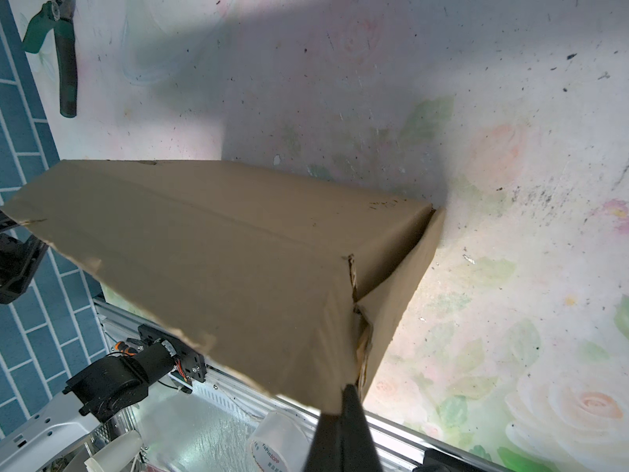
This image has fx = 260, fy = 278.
(1) Tell me if the spot at pixel <29, 347> is farther away than the spot at pixel <385, 67>. Write 1 for yes and 0 for no.
Solution: 1
(2) The spot at pixel <87, 52> — depth in cm? Answer in a sentence.
Solution: The z-distance from the camera to the spot at pixel <87, 52> is 46.1 centimetres.
(3) Camera distance of the spot at pixel <589, 277> in cm? Answer in a sentence.
Solution: The range from the camera to the spot at pixel <589, 277> is 19.1 centimetres.
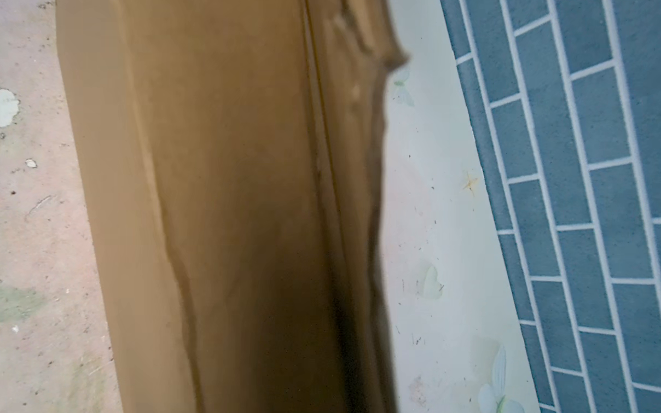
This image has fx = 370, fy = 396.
(4) Tell me if the spot at pixel <438, 210> is farther away than the spot at pixel <292, 1>. Write 1 for yes and 0 for no.
Solution: 1
(5) The spot at pixel <469, 405> — depth in cm? Answer in a sentence.
Solution: The z-distance from the camera to the spot at pixel <469, 405> is 43.1 centimetres.
(6) Camera distance of the spot at pixel <435, 280> in cm? Answer in a sentence.
Solution: The range from the camera to the spot at pixel <435, 280> is 41.4 centimetres.
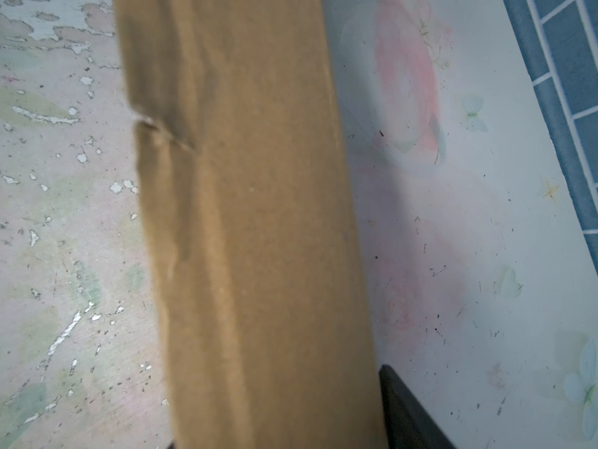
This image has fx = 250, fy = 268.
(7) Tell me if the spot at pixel <575, 102> is farther away than the spot at pixel <485, 289>. Write 1 for yes and 0 for no.
Solution: 1
(8) The spot at pixel <510, 119> — depth in cm? Answer in a sentence.
Solution: The z-distance from the camera to the spot at pixel <510, 119> is 32.4 centimetres.
(9) Camera distance of the spot at pixel <502, 400> in cm? Answer in a sentence.
Solution: The range from the camera to the spot at pixel <502, 400> is 28.1 centimetres.
